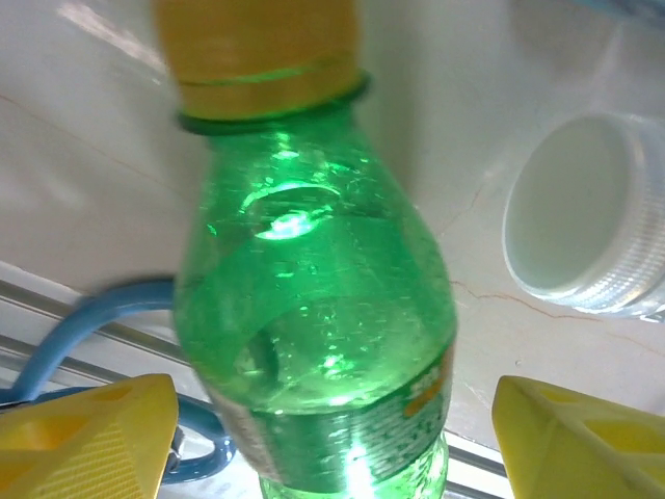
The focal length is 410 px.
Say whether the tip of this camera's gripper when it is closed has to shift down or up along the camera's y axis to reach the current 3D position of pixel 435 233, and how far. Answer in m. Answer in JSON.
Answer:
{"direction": "up", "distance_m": 0.038}

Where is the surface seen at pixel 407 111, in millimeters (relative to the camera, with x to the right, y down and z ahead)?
(18, -33, 97)

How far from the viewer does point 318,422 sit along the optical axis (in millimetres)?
75

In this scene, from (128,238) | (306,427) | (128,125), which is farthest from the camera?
(128,238)

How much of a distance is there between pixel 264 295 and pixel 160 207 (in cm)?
5.3

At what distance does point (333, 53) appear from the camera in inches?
3.45

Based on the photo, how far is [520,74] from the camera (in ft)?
0.300

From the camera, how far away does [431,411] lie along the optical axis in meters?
0.088

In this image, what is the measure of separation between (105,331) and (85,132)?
0.257 feet

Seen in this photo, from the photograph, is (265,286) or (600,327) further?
(600,327)

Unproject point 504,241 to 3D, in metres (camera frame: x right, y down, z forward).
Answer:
(0.051, -0.002, 0.120)

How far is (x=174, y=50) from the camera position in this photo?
8.8cm

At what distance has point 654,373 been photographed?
16.3 centimetres

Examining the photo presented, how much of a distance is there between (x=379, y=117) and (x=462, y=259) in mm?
53

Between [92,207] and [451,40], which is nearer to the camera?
[451,40]

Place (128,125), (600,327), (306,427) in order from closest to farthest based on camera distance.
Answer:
1. (306,427)
2. (128,125)
3. (600,327)

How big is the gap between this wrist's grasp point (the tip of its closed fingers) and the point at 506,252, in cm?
6.5

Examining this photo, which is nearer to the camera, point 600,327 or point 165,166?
point 165,166

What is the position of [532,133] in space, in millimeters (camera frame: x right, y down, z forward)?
(50, -29, 100)

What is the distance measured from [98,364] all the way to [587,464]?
0.163 m

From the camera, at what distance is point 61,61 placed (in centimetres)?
9.0

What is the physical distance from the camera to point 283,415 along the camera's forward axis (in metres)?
0.075

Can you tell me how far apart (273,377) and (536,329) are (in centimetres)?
11.0

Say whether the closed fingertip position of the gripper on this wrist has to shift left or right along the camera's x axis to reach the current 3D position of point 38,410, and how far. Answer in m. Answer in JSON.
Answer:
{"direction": "left", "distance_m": 0.054}

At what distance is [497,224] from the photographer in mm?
117

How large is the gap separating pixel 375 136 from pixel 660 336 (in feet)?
0.438

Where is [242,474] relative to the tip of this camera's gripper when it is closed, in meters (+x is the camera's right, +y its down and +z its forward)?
(-0.048, 0.086, 0.122)
